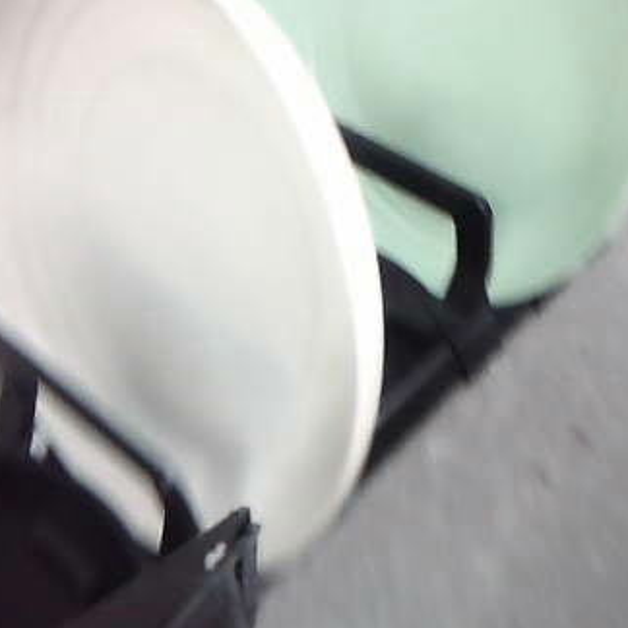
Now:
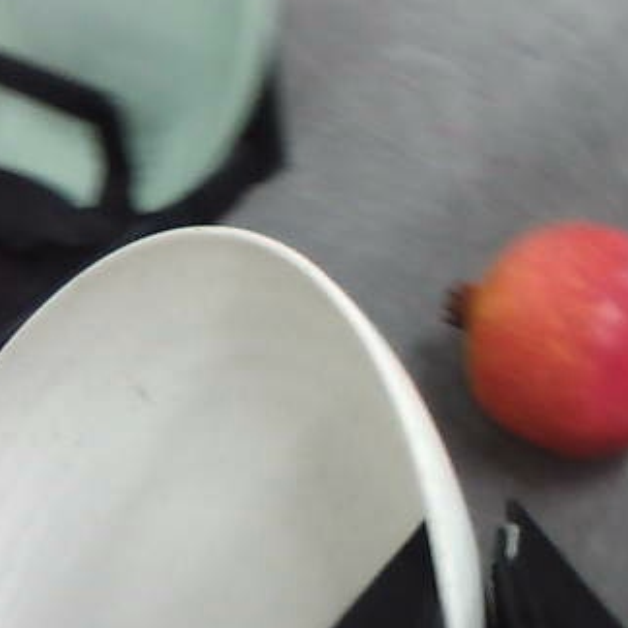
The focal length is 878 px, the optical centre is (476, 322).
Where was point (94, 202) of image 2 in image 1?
[445, 289]
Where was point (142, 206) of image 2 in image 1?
[494, 299]
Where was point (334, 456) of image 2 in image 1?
out of view
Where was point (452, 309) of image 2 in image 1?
out of view
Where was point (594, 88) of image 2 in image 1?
out of view
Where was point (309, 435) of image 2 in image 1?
out of view
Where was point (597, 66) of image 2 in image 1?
out of view
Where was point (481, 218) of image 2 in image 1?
out of view
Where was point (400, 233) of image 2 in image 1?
out of view
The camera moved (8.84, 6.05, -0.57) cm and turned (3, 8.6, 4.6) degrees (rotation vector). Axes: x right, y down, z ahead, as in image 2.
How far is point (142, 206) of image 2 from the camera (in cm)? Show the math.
In image 1: (494, 299)
Lens distortion: small
Corrected for the turn = (494, 299) rotated by (-3, -8.6, -4.6) degrees = (362, 349)
Shift in x = 362 - 142 = 220 px
Pixels from centre = 362 - 476 = -114 px
Depth = (focal length * move right - pixels from centre * move ahead) / shift = (878 * 8.84 - (-114) * (-0.57)) / 220 = (7761.52 - 64.98) / 220 = 7696.54 / 220 = 35.0 cm
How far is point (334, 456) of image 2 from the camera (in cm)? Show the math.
In image 1: out of view, so can't triangulate
Estimated depth: about 17.9 cm
